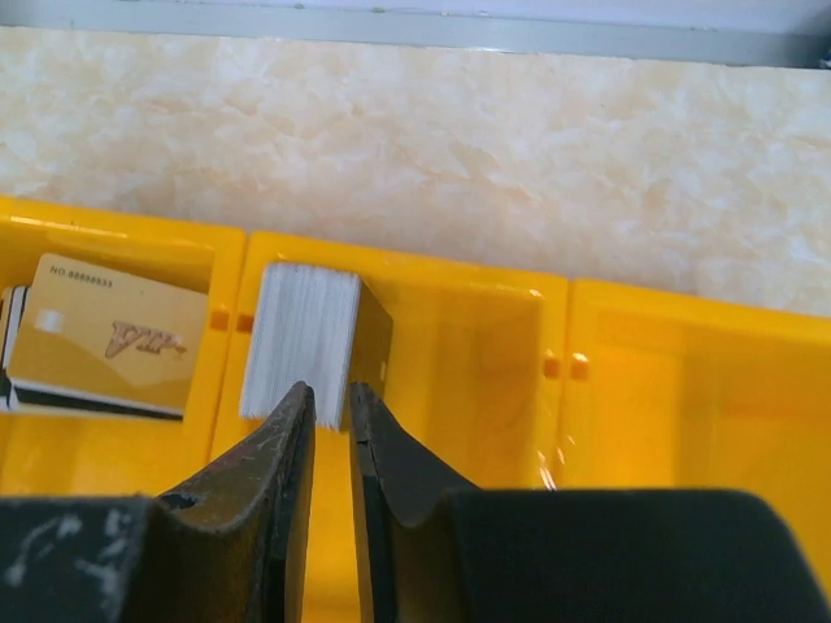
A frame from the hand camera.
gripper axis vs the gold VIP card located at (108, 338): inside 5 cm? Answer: No
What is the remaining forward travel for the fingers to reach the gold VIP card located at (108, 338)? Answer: 67 mm
